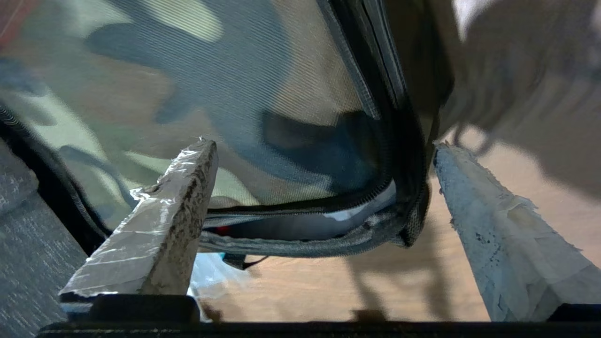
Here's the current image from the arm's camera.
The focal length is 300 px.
Does the camera see the spot at x=301, y=263 at a greater distance than the spot at x=509, y=55?
yep
what is distance of the spot at x=418, y=261 to the camera
Round it.
The spot at x=418, y=261 is at a depth of 15 inches.
i need the depth for the spot at x=384, y=268
Round it.
The depth of the spot at x=384, y=268 is 16 inches.
Give me the depth of the spot at x=435, y=298. Round it.
The distance between the lens and the spot at x=435, y=298 is 16 inches.
What depth does the camera see the spot at x=493, y=129 at? Round it.
The scene depth at the spot at x=493, y=129 is 11 inches.
Can you tell how far the spot at x=434, y=309 is from the camera? Round it.
The distance from the camera to the spot at x=434, y=309 is 16 inches.
How far off is the spot at x=435, y=298 from the spot at x=493, y=129? Round it.
The spot at x=493, y=129 and the spot at x=435, y=298 sit about 10 inches from each other.
